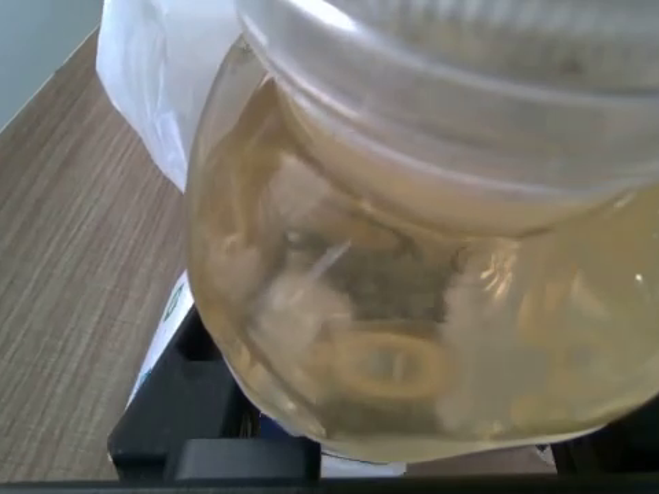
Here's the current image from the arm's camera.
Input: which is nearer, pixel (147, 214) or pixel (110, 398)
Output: pixel (110, 398)
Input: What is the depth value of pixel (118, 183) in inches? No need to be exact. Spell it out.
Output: eleven inches
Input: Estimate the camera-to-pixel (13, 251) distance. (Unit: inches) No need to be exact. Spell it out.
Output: nine inches
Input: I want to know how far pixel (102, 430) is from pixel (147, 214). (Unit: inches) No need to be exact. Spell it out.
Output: five inches
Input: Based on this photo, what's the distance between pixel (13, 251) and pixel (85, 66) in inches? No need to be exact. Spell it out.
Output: six inches
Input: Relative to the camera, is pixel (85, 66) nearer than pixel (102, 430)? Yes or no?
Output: no
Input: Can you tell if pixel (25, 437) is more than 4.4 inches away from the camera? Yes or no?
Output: yes
